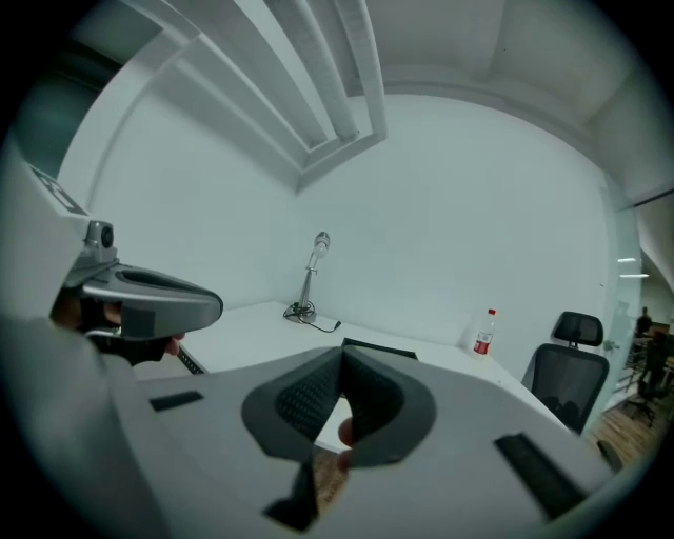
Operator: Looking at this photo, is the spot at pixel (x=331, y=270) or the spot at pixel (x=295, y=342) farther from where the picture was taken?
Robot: The spot at pixel (x=331, y=270).
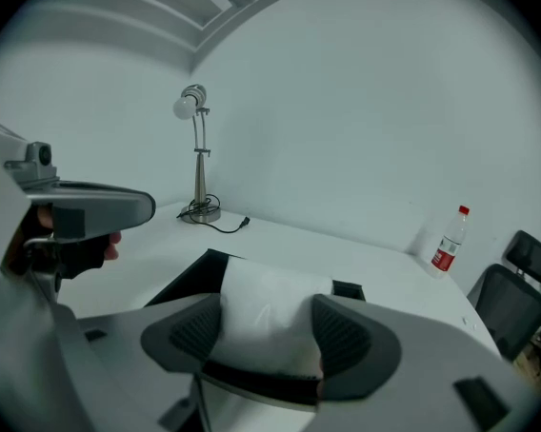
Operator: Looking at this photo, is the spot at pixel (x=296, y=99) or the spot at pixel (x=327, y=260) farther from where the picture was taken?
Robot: The spot at pixel (x=296, y=99).
